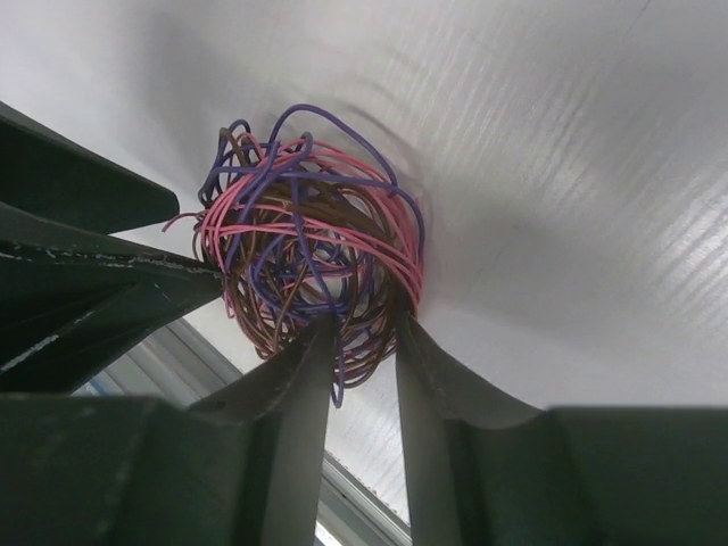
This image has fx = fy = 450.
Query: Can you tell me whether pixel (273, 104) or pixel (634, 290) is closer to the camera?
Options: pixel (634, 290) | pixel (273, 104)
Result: pixel (634, 290)
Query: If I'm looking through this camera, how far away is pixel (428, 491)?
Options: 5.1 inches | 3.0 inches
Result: 3.0 inches
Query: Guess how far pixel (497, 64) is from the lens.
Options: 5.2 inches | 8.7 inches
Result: 5.2 inches
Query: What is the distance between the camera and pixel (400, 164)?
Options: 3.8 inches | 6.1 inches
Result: 6.1 inches
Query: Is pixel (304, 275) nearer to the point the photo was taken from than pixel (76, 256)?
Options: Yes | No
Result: No
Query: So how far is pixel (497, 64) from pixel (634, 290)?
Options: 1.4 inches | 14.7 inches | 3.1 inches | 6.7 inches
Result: 3.1 inches
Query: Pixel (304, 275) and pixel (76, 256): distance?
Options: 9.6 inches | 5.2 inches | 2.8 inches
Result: 2.8 inches
